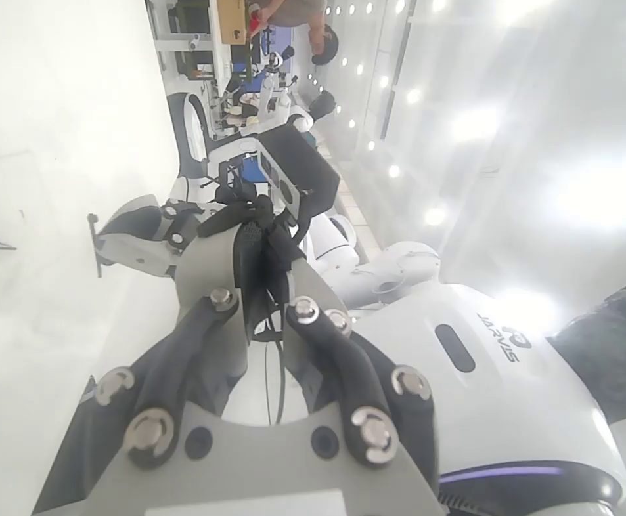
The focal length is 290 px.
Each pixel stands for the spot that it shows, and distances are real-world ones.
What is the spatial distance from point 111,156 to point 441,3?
6.19 metres

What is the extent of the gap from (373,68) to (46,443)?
704.0cm

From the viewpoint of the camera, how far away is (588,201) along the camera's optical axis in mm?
3741

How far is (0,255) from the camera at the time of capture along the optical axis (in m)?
0.21

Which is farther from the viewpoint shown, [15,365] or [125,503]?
[15,365]

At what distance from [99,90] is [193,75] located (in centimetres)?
307.9

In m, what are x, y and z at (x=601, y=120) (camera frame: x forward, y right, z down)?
(3.514, 3.015, -1.501)

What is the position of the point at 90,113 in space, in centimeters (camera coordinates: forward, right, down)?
(33.2, -29.5, -19.2)

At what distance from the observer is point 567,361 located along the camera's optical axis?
527mm

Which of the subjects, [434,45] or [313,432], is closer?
[313,432]

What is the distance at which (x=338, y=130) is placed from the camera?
6.66 m

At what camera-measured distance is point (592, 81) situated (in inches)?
138.09

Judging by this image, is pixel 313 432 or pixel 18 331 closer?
pixel 313 432

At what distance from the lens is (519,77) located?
4023 millimetres

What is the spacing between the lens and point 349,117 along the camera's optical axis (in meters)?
6.46

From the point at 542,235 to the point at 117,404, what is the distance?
4997mm

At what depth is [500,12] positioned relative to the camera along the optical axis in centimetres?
405.9
